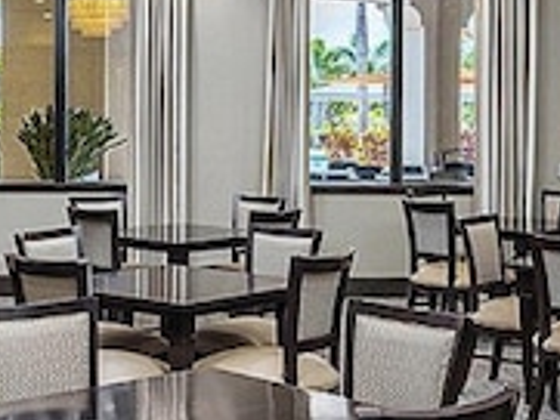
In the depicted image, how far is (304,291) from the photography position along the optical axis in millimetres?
5098

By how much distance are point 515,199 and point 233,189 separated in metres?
2.29

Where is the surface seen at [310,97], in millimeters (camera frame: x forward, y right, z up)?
(10430, 249, 952)

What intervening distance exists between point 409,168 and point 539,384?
185 inches

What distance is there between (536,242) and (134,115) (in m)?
4.70

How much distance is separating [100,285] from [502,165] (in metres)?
5.45

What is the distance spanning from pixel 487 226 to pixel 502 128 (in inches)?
106

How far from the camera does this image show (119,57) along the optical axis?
34.7 feet

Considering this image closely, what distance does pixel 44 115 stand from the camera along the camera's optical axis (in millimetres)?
10544

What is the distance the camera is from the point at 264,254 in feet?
21.4

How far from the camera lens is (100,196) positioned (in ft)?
33.9

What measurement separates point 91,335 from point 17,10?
22.8 ft

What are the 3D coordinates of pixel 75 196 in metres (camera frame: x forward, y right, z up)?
(10.29, -1.72, 0.12)

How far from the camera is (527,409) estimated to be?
670cm

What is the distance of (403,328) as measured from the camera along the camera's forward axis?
389 cm

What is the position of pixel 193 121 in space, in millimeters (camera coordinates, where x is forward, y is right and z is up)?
(10212, -725, 733)

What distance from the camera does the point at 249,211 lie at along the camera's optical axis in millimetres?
8600

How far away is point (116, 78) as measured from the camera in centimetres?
1060
